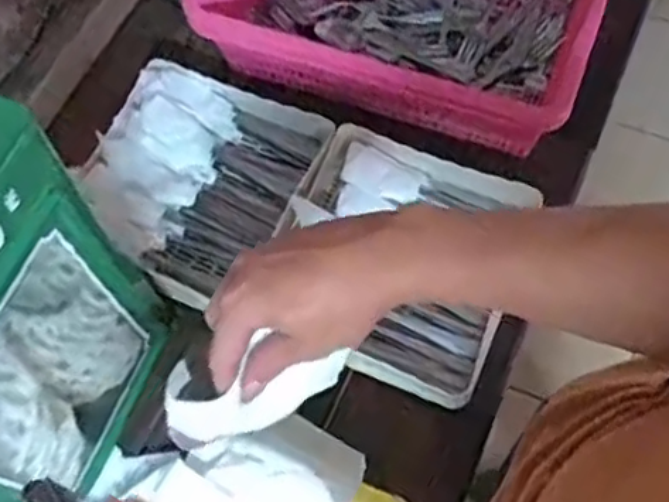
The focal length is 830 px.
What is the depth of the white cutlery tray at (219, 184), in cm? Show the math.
Edges: (292, 106), (166, 296)
Actual size ~ 22.4 cm
Apparent size = sqrt((292 - 166)**2 + (296 - 106)**2) = 228 px
Distance = focal length * actual size / apparent size = 830 * 22.4 / 228 = 81.5 cm
